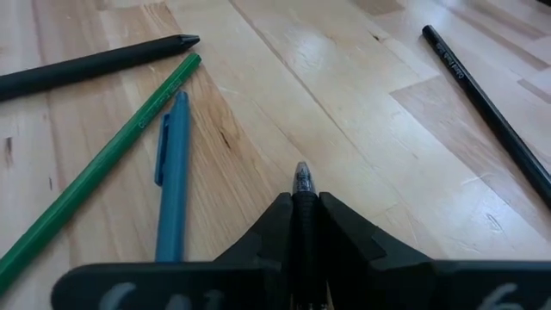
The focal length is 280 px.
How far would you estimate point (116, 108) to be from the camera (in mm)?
130

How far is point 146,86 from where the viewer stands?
0.141m

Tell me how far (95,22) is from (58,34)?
21 millimetres

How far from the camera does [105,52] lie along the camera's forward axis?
0.143 meters

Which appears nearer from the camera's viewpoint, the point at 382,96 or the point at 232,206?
the point at 232,206

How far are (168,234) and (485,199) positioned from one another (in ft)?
0.435

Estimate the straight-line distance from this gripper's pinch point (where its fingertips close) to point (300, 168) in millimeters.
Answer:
17

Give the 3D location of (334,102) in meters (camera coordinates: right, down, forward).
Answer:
(0.030, -0.030, 0.148)

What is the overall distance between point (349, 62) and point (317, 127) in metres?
0.060

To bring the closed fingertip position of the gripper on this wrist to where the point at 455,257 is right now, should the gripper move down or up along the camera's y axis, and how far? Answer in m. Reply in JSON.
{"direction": "down", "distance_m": 0.019}

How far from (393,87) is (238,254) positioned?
14.0cm

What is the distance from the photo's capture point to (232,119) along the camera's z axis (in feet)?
0.440

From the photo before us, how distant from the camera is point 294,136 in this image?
0.132m

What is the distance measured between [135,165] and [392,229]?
0.107m

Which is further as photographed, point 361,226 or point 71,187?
point 71,187

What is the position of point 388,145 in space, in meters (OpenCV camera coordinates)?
(0.054, -0.006, 0.135)

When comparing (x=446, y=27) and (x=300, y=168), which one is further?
(x=446, y=27)

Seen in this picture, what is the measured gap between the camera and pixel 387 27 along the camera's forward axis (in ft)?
0.656

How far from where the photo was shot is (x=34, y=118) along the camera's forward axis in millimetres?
122

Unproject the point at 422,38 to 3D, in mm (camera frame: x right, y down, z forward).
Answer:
(102, -85, 196)

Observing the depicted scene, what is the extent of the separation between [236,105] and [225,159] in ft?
0.108

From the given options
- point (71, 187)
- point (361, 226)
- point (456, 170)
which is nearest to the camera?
point (361, 226)

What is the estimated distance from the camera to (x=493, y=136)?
0.146 metres

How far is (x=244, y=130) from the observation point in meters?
0.131

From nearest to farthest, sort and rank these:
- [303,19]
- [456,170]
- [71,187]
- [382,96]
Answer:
1. [71,187]
2. [456,170]
3. [382,96]
4. [303,19]

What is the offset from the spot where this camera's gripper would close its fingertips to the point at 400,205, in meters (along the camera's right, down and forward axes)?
(0.041, 0.001, 0.007)

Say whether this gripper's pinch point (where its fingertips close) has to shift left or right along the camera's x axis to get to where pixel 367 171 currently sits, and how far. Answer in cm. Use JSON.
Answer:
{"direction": "right", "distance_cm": 3.0}
